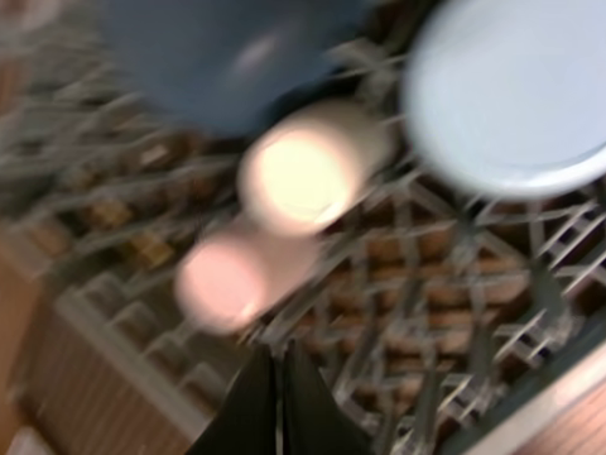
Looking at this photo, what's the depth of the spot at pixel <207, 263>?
That's 0.239 m.

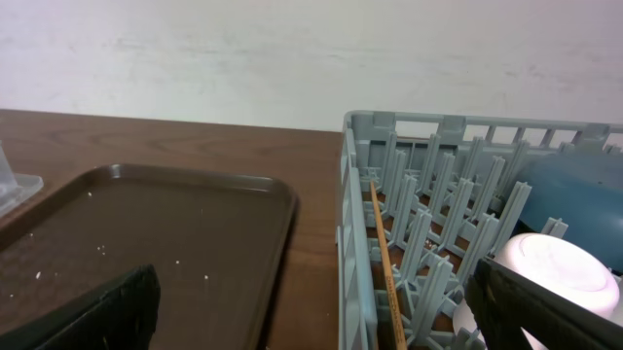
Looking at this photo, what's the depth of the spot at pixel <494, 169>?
That's 0.358 m.

